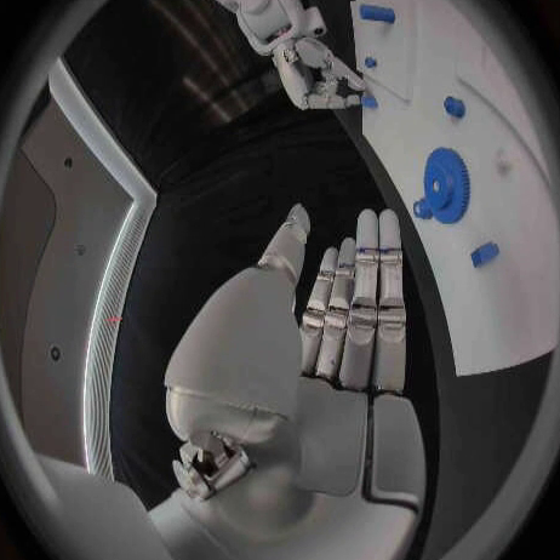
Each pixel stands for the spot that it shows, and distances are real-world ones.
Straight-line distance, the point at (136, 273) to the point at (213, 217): 31.0 in.
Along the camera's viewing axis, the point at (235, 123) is 41.6 in out.
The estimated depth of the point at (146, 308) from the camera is 32.3 in.
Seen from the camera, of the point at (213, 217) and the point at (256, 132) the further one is the point at (256, 132).
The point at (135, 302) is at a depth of 34.9 in.
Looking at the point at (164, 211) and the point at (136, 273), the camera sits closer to the point at (136, 273).
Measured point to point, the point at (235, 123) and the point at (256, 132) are 7.4 in apart.
